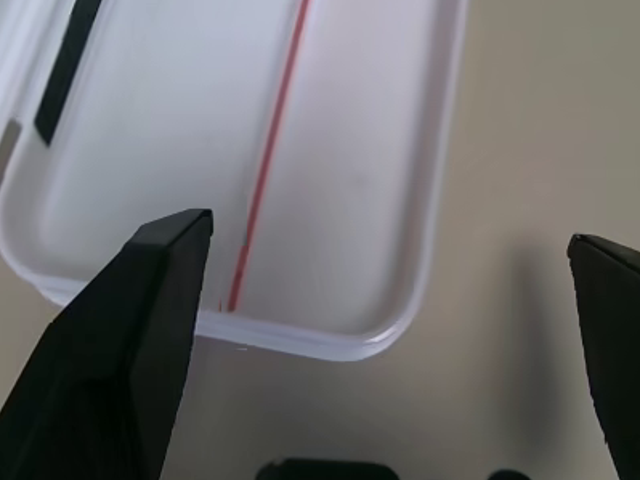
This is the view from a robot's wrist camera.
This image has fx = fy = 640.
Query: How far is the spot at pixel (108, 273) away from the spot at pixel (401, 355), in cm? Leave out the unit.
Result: 6.2
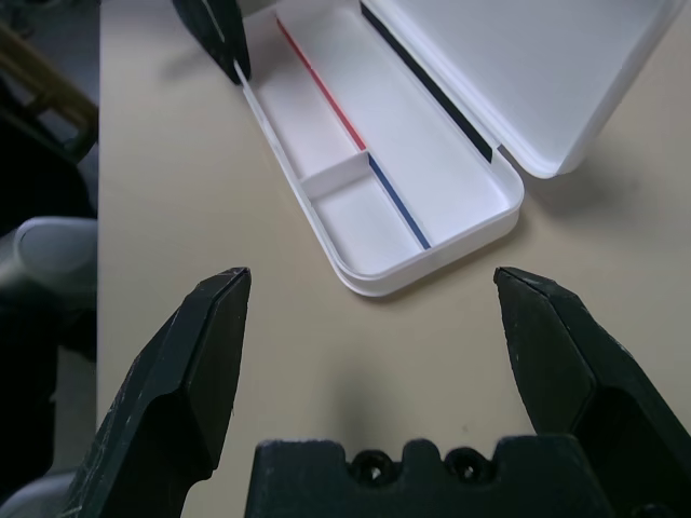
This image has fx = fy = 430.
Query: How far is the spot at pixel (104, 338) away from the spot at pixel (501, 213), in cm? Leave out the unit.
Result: 17.4
